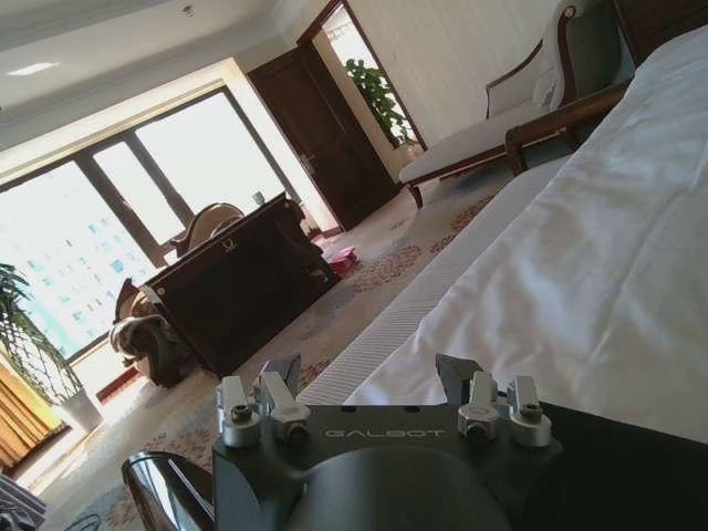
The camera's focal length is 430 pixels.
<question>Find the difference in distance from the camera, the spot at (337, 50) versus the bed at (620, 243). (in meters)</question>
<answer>Around 4.4 m.</answer>
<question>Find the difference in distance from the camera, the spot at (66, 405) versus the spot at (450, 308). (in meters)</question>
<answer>Around 2.9 m.</answer>
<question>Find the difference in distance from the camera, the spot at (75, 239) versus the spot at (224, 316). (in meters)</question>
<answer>Around 1.3 m.</answer>
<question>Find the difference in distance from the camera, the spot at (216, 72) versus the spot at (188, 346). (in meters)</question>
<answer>Around 1.8 m.</answer>
